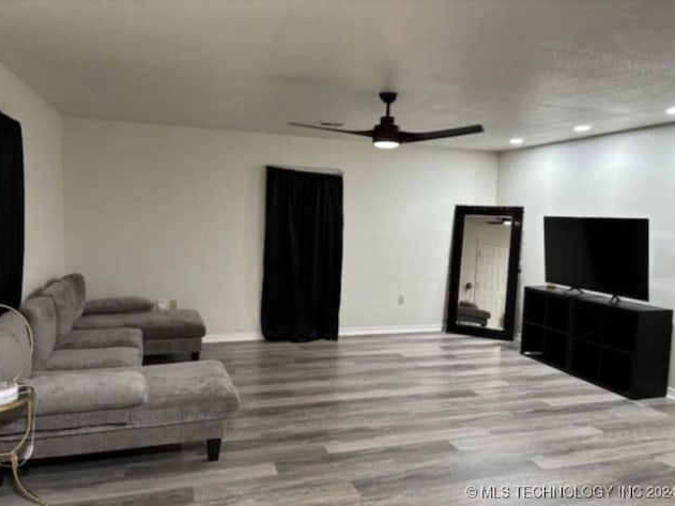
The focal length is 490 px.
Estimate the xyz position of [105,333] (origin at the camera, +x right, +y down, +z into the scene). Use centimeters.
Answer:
(-195, 68, 416)

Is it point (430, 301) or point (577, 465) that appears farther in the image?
point (430, 301)

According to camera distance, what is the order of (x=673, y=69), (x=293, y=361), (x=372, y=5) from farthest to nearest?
(x=293, y=361)
(x=673, y=69)
(x=372, y=5)

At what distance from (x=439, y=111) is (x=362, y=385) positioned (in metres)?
2.51

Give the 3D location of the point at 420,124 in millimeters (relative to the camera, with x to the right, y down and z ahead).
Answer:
(825, -1268, 4878)

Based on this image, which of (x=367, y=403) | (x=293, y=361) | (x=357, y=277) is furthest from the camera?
(x=357, y=277)

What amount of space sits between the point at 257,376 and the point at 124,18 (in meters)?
3.17

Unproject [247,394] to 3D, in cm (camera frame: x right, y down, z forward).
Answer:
(-75, 118, 413)

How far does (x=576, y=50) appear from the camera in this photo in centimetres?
268

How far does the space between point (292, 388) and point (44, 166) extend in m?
3.01

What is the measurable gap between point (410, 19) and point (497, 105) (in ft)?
6.37

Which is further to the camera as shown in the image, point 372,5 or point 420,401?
point 420,401

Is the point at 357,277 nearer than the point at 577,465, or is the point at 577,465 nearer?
the point at 577,465

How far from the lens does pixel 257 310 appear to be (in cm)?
593

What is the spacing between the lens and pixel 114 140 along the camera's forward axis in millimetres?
5292

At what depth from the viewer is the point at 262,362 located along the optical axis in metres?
5.04

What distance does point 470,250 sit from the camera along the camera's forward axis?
6584mm

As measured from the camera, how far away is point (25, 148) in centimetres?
395

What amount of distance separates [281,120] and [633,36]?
3.20 m

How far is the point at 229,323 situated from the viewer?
5.85 meters

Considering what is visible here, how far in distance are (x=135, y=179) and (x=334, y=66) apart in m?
3.18

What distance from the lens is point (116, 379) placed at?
2.72m

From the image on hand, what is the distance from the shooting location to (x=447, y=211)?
261 inches
